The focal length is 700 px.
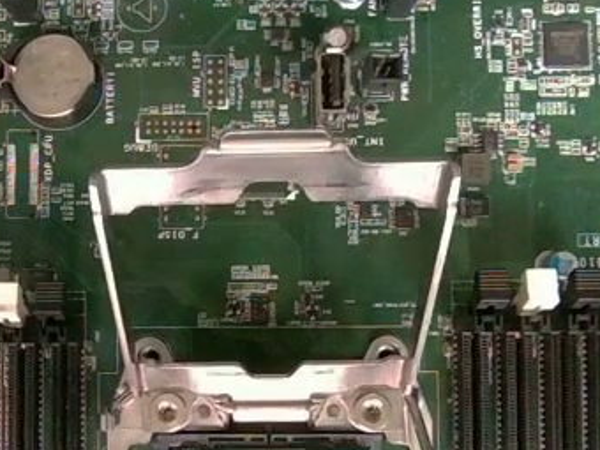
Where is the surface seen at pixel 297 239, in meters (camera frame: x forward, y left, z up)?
(0.168, 0.001, -0.004)

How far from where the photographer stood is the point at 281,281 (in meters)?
0.166

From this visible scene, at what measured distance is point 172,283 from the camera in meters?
0.164

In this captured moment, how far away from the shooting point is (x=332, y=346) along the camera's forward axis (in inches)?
6.45

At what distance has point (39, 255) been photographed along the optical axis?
163mm

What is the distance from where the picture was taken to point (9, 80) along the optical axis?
0.163 meters

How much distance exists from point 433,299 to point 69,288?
0.085 meters

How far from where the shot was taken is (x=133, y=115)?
17.0 centimetres

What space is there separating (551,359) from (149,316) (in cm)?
9.3

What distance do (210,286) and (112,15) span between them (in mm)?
71

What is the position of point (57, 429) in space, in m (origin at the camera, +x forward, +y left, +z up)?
(0.154, 0.056, -0.047)

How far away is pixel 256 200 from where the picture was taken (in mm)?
169

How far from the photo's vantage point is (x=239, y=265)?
0.166 m

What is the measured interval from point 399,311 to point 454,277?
0.050 feet

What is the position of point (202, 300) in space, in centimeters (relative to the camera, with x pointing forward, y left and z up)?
(16.4, 2.3, -1.8)

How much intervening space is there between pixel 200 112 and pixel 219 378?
0.065 metres

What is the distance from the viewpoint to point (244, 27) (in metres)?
0.175

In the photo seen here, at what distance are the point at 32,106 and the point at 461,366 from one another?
0.117m
